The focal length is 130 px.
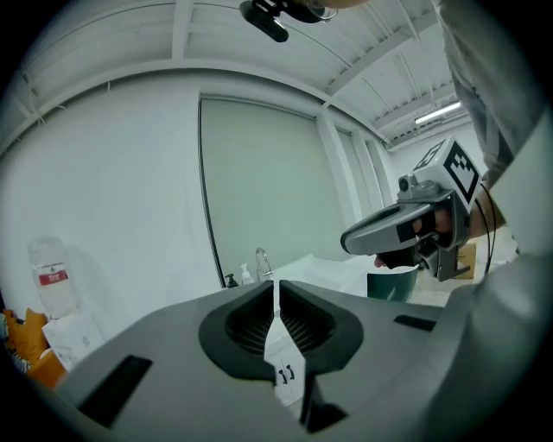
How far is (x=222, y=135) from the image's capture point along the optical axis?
100.5cm

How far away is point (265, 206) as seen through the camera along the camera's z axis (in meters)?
1.12

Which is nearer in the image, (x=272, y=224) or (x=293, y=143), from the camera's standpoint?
(x=272, y=224)

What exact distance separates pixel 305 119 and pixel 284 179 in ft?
3.72

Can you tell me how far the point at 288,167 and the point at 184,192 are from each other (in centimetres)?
98.3

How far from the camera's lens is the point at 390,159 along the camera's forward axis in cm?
306.8

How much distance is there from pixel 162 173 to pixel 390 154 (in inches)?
211.04

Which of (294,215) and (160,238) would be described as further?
(294,215)

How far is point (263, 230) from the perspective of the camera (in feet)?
3.54

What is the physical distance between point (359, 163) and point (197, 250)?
2818 millimetres

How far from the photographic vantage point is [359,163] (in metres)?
2.16

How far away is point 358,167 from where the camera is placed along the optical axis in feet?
6.88

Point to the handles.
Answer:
[284, 378]

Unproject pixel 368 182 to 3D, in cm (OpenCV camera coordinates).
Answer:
(172.6, -69.5, 210.6)

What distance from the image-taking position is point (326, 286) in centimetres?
71.3

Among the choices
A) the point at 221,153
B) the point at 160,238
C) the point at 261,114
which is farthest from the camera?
the point at 261,114

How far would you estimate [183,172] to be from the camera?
0.69 m

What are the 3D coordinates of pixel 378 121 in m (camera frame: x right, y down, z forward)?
(2.344, -2.276, 2.122)
